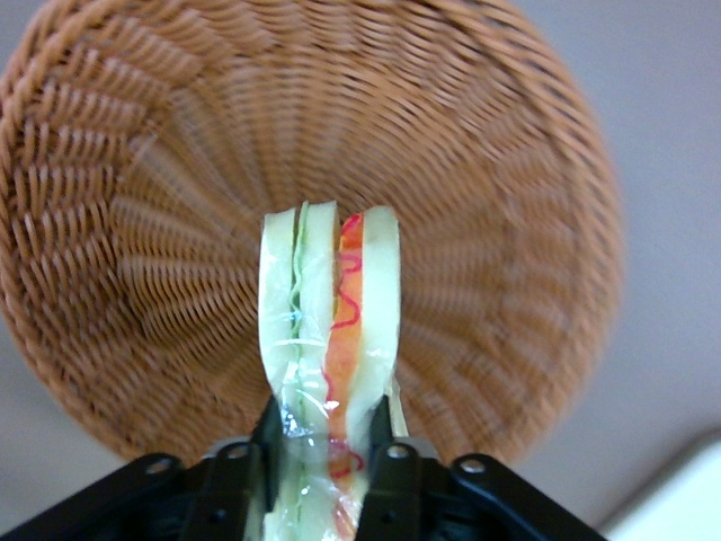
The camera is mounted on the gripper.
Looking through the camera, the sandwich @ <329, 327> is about 13.7 cm away.
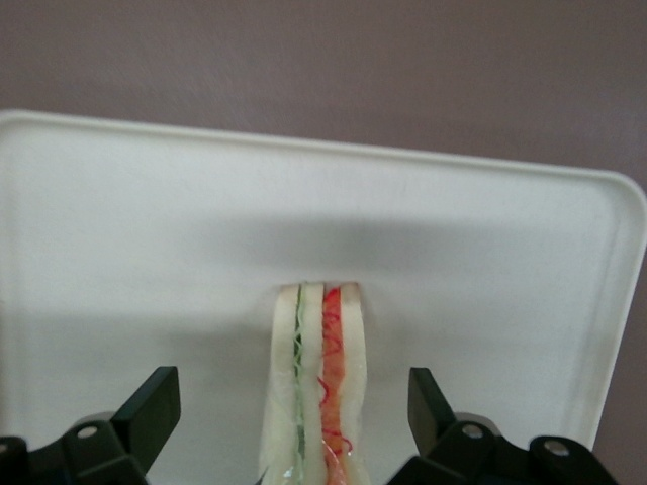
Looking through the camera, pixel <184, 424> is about 24.6 cm away.
